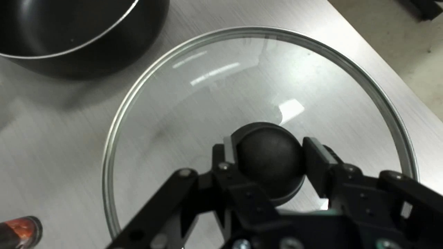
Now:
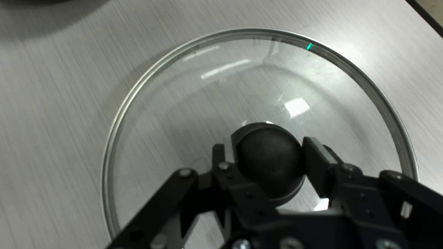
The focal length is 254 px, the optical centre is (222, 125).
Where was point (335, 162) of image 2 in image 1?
on the gripper
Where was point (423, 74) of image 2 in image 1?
hidden
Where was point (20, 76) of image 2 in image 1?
[86, 137]
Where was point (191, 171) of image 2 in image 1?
on the gripper
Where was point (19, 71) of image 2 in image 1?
[84, 132]
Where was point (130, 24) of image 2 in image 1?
[162, 88]
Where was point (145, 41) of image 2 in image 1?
[175, 101]
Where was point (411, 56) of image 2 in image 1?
hidden
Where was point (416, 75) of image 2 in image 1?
hidden
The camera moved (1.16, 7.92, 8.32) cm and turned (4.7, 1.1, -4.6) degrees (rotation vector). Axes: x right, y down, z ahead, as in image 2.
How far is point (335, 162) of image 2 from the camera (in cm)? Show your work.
In image 1: it moves with the camera, so can't triangulate
Depth: about 13.2 cm
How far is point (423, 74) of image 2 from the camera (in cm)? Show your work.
In image 1: hidden, so can't triangulate
Depth: about 25.6 cm
